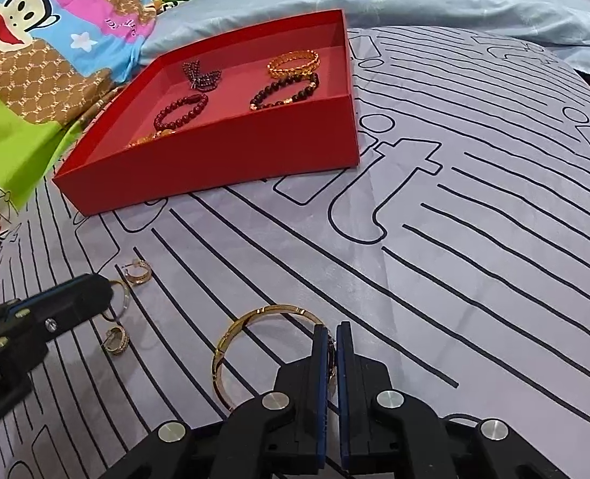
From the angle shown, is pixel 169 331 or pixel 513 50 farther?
pixel 513 50

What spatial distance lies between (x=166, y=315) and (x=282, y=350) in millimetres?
73

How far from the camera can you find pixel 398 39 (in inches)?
13.10

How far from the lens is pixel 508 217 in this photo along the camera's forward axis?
0.500 ft

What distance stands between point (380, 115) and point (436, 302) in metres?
0.156

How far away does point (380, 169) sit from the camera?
198 millimetres

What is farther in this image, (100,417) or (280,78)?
(280,78)

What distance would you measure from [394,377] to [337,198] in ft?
0.346

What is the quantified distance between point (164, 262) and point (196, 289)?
35mm

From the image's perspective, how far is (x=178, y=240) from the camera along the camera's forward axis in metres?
0.205

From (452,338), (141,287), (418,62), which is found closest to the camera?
(452,338)

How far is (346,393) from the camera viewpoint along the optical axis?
8.1 centimetres

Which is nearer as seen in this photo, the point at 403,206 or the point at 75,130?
the point at 403,206

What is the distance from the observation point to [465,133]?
7.92 inches

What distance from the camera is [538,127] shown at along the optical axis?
0.620ft

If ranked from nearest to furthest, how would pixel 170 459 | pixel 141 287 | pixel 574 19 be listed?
pixel 170 459 → pixel 141 287 → pixel 574 19

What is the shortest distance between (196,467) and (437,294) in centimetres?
12.2

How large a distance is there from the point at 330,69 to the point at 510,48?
0.225m

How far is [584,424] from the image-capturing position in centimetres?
8.1

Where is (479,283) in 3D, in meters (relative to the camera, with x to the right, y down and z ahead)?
(0.085, 0.020, 0.137)

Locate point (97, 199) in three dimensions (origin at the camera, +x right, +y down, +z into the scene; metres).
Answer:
(-0.161, -0.033, 0.236)

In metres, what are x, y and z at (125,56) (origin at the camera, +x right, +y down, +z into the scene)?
(-0.331, -0.347, 0.505)

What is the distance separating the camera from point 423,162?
0.193m
